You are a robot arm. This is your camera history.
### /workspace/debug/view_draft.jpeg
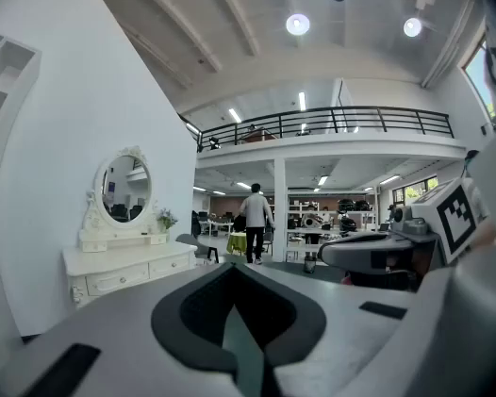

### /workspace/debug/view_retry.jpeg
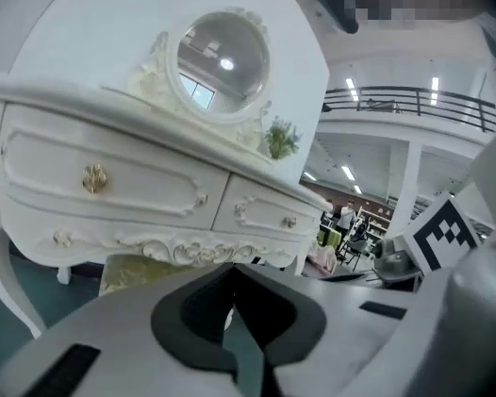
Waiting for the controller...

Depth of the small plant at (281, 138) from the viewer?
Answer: 0.68 metres
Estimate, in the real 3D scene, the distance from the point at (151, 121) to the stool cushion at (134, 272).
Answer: 0.36 metres
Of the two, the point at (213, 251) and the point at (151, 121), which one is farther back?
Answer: The point at (213, 251)
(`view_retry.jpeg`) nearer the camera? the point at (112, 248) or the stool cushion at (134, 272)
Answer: The point at (112, 248)
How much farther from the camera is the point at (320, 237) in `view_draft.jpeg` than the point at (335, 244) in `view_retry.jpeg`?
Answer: 0.81 metres
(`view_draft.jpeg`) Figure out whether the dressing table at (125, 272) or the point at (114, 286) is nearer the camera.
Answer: The point at (114, 286)
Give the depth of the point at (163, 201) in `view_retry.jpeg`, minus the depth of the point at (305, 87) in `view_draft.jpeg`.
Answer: -3.48 metres
